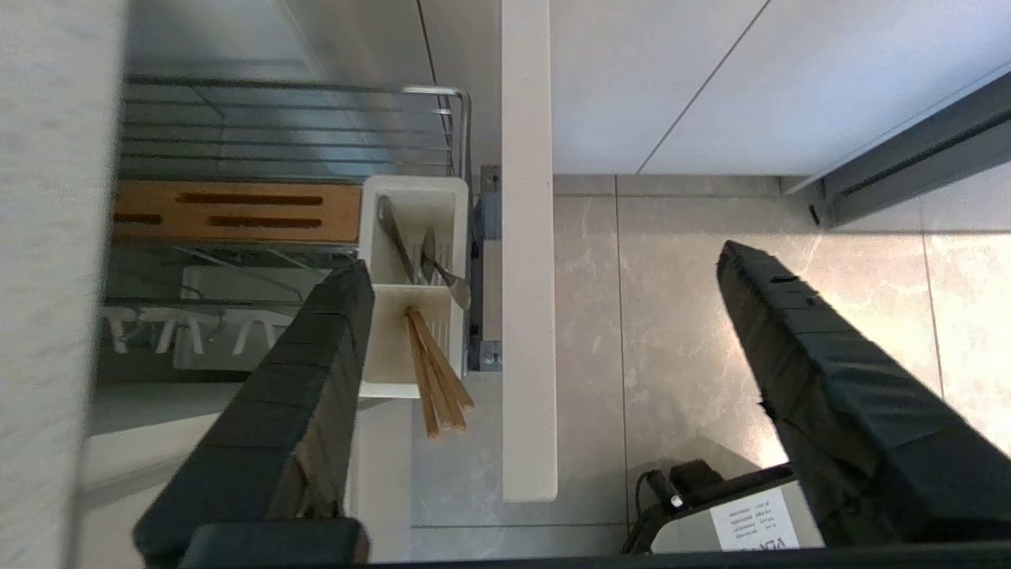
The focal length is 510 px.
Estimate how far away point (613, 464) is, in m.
0.916
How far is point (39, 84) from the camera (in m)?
0.142
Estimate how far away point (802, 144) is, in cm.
75.4
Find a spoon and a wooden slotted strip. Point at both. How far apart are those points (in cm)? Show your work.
Spoon: pixel (430, 257), depth ≈ 43.7 cm
Wooden slotted strip: pixel (238, 209), depth ≈ 40.0 cm
Difference in the image plane ≈ 15.1 cm
Depth difference = 43.7 − 40.0 = 3.7 cm
Distance = √(difference in the image plane² + depth difference²) = √(15.1² + 3.7²) = 15.5 cm
